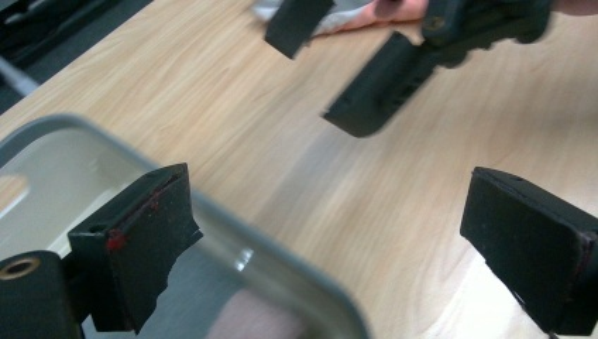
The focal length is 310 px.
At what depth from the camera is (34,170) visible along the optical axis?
221 millimetres

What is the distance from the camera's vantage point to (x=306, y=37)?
175mm

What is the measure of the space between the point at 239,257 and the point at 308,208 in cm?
6.7

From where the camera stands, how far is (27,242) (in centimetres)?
23.8

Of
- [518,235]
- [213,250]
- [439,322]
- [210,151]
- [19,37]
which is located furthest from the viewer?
[19,37]

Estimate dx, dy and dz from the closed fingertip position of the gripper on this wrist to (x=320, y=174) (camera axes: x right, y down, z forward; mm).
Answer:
(9, -3, 155)

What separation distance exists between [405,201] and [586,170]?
15.0 centimetres

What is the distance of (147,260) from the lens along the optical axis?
72mm

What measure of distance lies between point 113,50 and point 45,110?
10.8 centimetres

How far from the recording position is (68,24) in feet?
4.914

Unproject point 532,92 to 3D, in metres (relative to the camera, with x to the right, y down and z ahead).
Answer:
(0.223, -0.074, 0.291)

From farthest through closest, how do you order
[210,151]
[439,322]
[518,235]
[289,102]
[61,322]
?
1. [289,102]
2. [210,151]
3. [439,322]
4. [518,235]
5. [61,322]

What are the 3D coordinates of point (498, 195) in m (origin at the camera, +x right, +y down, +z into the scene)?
(0.051, 0.007, 0.077)

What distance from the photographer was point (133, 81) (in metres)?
0.354

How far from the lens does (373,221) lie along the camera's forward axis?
243 millimetres

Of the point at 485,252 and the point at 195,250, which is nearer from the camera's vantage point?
the point at 485,252

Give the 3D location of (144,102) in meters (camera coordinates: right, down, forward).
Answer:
(-0.170, -0.074, 0.335)

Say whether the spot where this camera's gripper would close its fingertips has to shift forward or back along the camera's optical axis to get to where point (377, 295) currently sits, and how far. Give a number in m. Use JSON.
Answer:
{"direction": "forward", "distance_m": 0.102}

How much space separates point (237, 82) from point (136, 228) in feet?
0.955

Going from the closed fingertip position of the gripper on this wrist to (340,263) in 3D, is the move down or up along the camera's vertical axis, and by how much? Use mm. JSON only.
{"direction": "down", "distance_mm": 63}

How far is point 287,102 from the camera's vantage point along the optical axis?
0.314 metres

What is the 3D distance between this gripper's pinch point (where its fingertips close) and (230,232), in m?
0.087

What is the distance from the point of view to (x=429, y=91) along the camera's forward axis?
304 mm

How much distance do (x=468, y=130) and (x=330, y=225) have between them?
0.508 ft

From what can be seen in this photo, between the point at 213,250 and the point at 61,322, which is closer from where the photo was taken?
the point at 61,322

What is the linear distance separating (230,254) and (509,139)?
258mm

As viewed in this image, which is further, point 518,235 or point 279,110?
point 279,110
